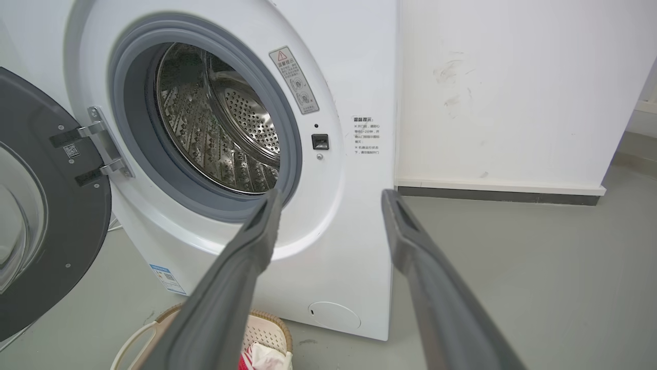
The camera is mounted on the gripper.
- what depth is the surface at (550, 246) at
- roughly 0.716 metres
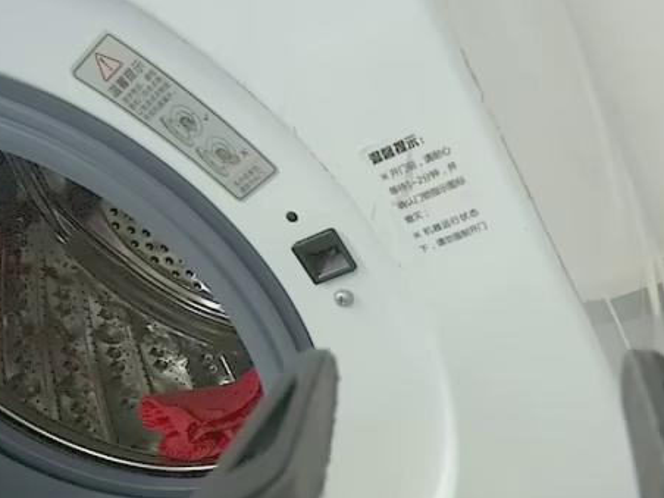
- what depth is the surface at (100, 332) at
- roughly 0.711 metres
